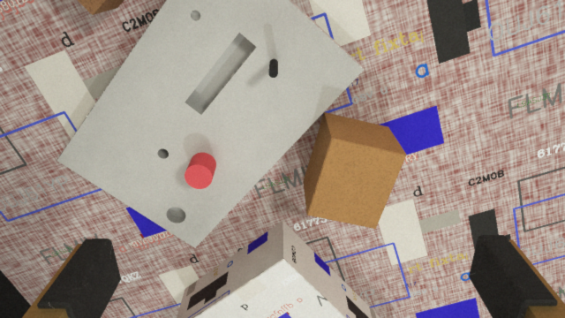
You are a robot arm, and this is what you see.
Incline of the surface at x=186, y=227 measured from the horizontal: 0°
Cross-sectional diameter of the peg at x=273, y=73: 6 mm
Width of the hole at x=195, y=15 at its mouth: 7 mm
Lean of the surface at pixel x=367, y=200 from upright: 90°
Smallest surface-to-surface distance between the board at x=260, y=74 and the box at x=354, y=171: 6 mm
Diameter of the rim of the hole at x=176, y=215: 17 mm
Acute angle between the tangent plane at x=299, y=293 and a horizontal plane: 0°
